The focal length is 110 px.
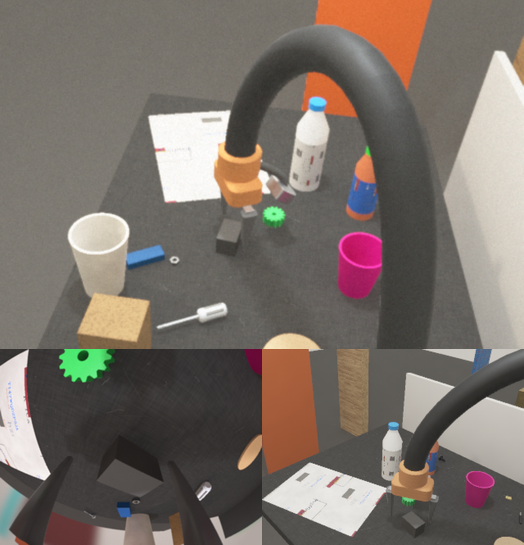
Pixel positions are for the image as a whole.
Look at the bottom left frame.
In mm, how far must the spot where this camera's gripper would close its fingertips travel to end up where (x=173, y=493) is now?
136

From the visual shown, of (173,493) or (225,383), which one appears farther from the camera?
(173,493)

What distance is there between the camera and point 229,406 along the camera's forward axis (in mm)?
78

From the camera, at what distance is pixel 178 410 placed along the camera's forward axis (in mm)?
87

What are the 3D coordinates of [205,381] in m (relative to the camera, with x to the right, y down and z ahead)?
(0.068, -0.060, 0.068)

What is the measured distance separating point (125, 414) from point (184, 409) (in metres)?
0.053

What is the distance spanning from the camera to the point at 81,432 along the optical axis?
9.9 cm

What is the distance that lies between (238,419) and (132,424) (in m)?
0.140

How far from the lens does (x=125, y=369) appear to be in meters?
0.068

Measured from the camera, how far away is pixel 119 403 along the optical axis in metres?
0.084

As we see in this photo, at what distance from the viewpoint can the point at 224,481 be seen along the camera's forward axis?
0.554 ft

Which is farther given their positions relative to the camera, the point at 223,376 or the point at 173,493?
the point at 173,493

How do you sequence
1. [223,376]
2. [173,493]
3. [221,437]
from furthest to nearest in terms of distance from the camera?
[173,493]
[221,437]
[223,376]

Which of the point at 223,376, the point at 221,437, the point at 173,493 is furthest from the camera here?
the point at 173,493

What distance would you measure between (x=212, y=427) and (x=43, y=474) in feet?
0.864

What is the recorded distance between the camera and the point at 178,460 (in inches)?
4.86

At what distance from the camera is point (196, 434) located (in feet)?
0.332

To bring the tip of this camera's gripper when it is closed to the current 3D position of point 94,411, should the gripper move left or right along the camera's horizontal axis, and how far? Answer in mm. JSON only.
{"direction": "left", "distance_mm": 21}

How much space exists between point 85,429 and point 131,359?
0.075 metres

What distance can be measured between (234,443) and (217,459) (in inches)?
1.47

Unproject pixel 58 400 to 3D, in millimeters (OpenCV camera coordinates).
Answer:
(-68, -44, 78)

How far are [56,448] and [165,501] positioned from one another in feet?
0.692

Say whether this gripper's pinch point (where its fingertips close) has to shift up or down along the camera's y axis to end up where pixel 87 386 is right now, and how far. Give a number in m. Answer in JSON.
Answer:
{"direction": "up", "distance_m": 0.063}

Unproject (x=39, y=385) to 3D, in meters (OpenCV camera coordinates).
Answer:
(-0.089, -0.060, 0.066)

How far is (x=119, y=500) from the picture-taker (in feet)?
0.602

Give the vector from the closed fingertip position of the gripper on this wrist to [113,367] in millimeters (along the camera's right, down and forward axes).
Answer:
(-2, -74, -31)
